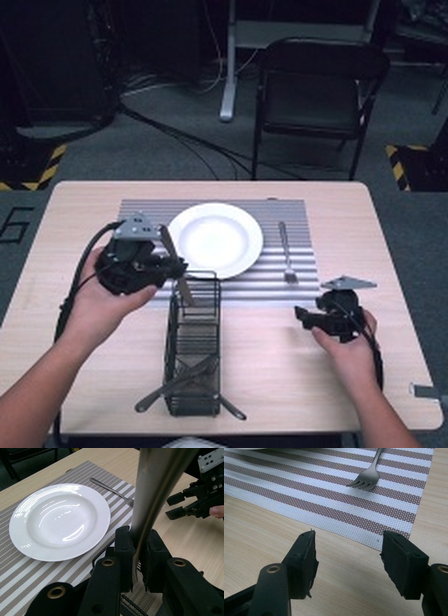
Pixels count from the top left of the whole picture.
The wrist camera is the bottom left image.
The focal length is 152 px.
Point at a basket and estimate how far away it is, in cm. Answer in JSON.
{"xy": [130, 605], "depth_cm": 27.0}
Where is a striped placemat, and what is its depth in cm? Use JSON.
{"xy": [5, 566], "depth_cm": 29.6}
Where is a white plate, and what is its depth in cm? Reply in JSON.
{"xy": [59, 521], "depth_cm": 35.3}
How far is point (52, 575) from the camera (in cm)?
29.4
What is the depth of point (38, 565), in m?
0.302
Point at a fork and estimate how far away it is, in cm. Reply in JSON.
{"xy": [112, 491], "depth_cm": 42.6}
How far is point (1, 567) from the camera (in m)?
0.295
